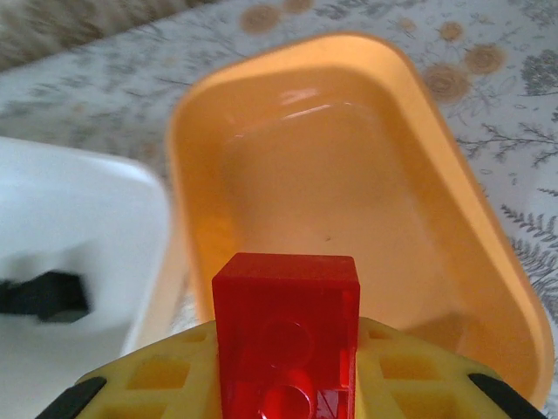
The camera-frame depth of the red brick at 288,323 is 68 millimetres.
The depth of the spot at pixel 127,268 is 261 millimetres.
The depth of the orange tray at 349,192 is 254 millimetres.
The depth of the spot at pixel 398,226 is 241 millimetres.
